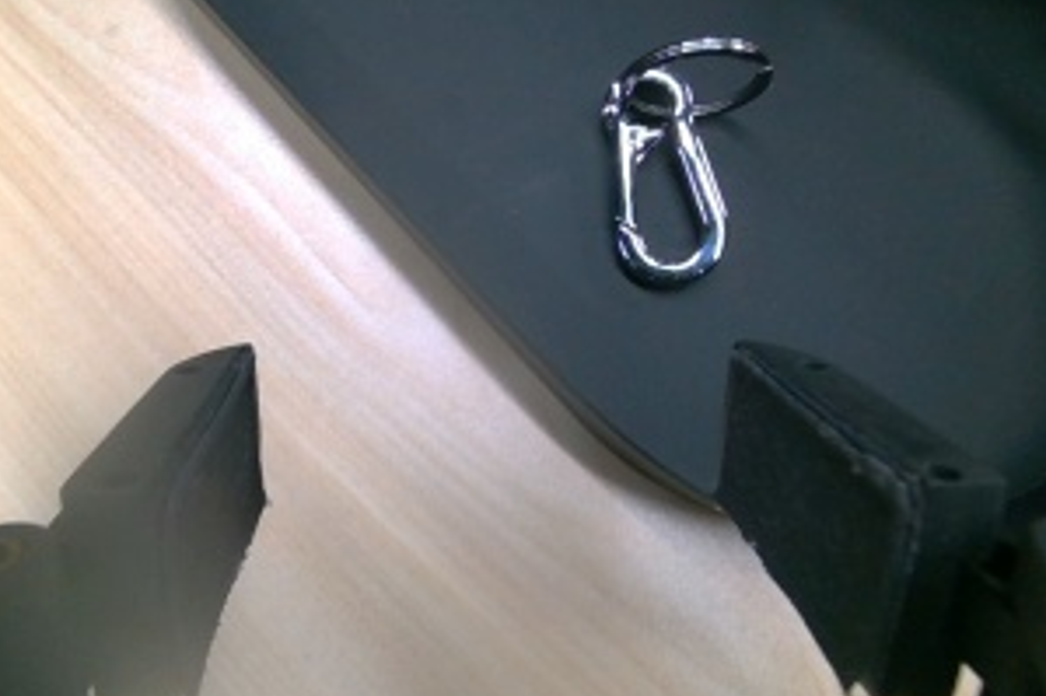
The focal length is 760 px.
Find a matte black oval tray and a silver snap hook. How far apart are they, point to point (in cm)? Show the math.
Matte black oval tray: at (942, 173), depth ≈ 16.7 cm
Silver snap hook: at (652, 110), depth ≈ 17.3 cm
Offset in the image plane ≈ 6.4 cm
Depth offset = 17.3 − 16.7 = 0.6 cm
Total distance = √(offset in the image plane² + depth offset²) = √(6.4² + 0.6²) = 6.4 cm
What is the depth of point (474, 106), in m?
0.18
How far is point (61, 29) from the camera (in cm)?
19.0
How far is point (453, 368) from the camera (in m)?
0.17
